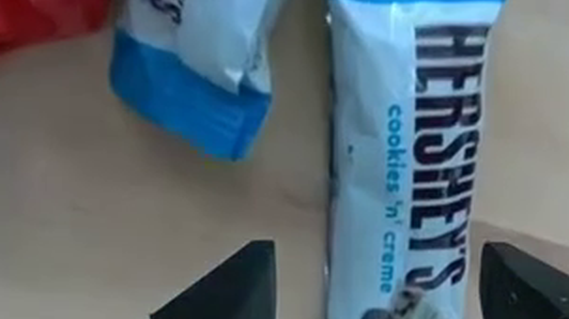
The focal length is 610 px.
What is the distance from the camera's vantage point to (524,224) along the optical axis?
4.97 inches

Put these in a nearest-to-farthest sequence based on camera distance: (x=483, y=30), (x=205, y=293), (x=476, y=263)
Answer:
(x=205, y=293) < (x=483, y=30) < (x=476, y=263)

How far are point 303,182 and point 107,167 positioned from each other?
0.128ft

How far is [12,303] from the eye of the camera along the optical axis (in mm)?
133

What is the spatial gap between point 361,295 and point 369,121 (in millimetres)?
36

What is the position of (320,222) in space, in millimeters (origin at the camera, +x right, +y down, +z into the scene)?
(8, 13, 127)

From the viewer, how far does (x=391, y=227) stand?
113 mm

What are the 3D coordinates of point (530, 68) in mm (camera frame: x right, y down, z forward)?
(49, -18, 118)

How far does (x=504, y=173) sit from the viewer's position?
123 millimetres

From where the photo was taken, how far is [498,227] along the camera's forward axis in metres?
0.127

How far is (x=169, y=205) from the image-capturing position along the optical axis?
4.98 inches

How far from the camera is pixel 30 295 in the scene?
13.2 cm

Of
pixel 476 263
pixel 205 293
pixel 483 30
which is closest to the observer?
pixel 205 293

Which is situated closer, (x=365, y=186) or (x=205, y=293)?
(x=205, y=293)

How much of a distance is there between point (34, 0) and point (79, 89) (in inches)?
0.91

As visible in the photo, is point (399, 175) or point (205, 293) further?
point (399, 175)

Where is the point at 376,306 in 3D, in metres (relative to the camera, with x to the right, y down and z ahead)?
(0.018, 0.029, 0.119)

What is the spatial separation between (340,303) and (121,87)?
60mm

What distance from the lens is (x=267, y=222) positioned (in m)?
0.127

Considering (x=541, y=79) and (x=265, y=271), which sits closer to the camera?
(x=265, y=271)

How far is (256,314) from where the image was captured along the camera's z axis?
0.084 meters

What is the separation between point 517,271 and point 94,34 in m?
0.085
